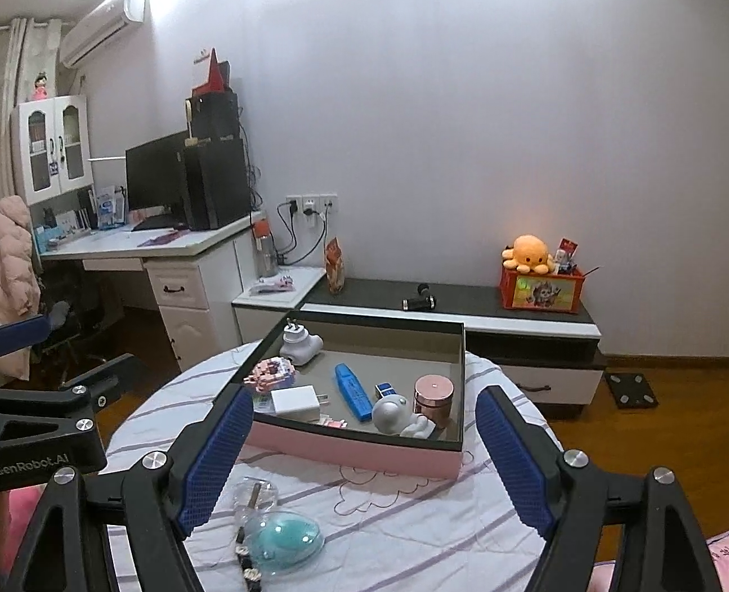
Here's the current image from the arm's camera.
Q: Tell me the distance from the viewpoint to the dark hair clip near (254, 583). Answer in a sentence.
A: The camera is 20.1 centimeters from the dark hair clip near (254, 583).
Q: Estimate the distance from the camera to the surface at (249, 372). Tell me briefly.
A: Estimated at 43.5 centimeters.
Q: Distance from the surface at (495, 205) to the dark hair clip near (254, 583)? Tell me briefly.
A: Best guess: 143.0 centimeters.
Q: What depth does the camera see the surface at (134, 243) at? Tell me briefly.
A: Somewhere near 128.1 centimeters.
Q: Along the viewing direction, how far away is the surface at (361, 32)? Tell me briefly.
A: Maybe 113.5 centimeters.
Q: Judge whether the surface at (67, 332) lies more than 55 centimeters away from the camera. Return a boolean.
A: True
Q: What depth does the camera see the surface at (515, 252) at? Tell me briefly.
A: Looks like 122.3 centimeters.
